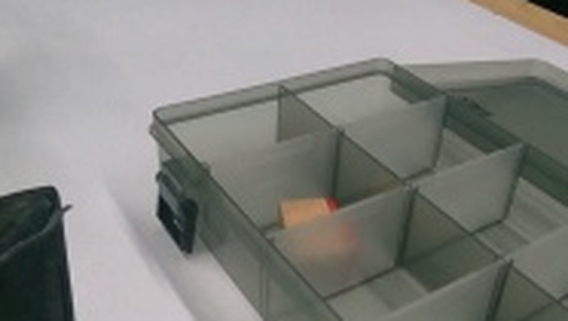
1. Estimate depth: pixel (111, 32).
464 mm, roughly.
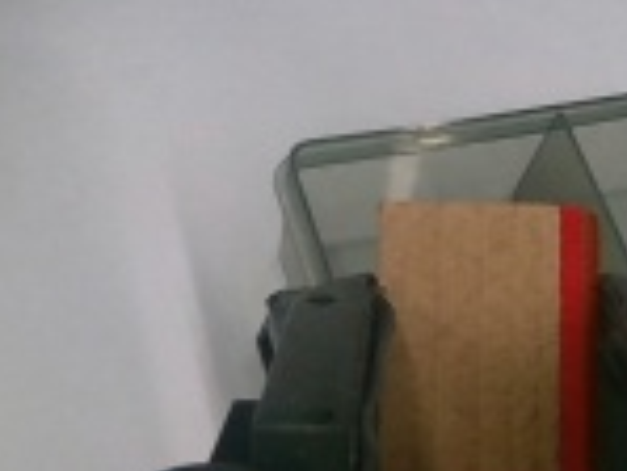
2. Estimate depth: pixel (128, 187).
229 mm, roughly.
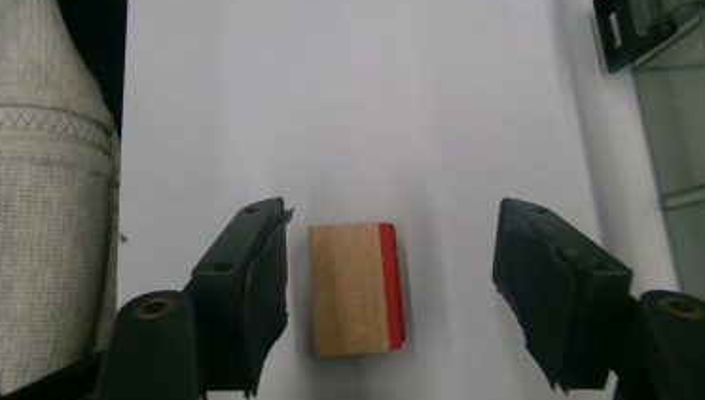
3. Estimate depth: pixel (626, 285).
66 mm, roughly.
